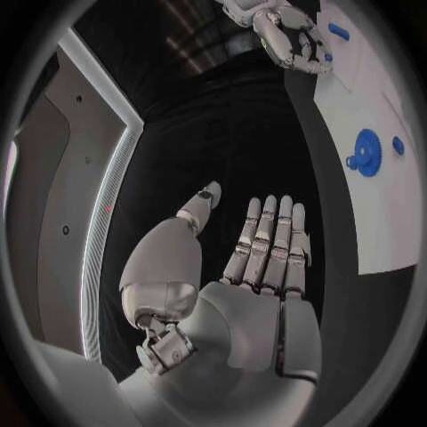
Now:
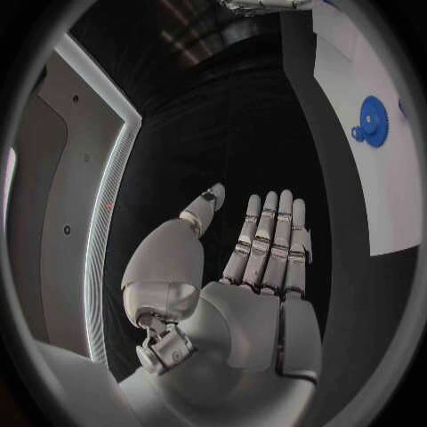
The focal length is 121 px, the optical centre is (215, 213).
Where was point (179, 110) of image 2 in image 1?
[181, 118]
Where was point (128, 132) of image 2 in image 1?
[130, 137]
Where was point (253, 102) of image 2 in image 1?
[253, 114]
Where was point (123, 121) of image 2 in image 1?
[125, 125]
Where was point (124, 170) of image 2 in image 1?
[124, 173]
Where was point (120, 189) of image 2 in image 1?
[120, 193]
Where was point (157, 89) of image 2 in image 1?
[159, 95]
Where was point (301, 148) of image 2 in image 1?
[298, 161]
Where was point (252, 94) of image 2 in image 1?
[252, 106]
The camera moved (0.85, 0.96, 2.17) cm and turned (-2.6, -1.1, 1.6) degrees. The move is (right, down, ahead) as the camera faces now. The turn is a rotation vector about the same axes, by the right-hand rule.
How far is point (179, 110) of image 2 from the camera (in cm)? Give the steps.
In image 1: (181, 118)
Lens distortion: too large to triangulate
Depth ≈ 103.8 cm
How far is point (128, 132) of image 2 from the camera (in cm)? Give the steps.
In image 1: (130, 137)
Lens distortion: too large to triangulate
Depth ≈ 121.1 cm
